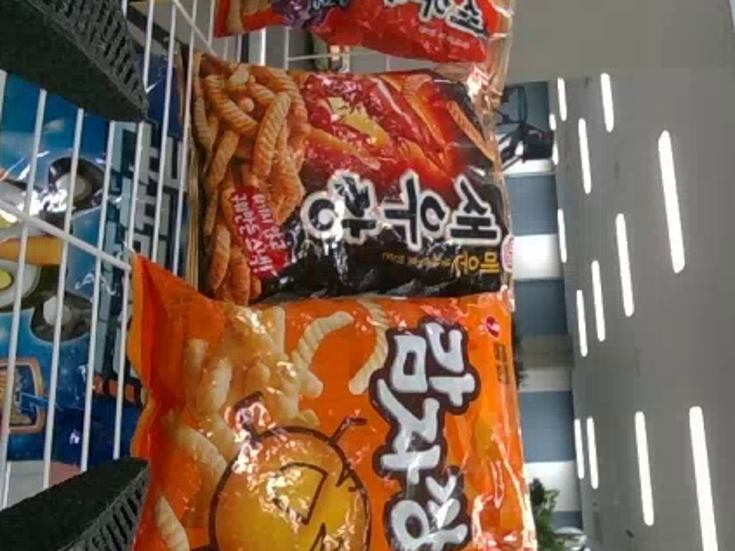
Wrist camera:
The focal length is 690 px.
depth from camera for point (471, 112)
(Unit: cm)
44.6 cm

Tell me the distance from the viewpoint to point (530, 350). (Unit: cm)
665.7 cm

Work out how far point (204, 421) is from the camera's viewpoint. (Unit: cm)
30.6 cm

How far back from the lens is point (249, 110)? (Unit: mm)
393 mm

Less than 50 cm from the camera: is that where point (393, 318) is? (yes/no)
yes

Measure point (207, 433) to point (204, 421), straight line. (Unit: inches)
0.2 in

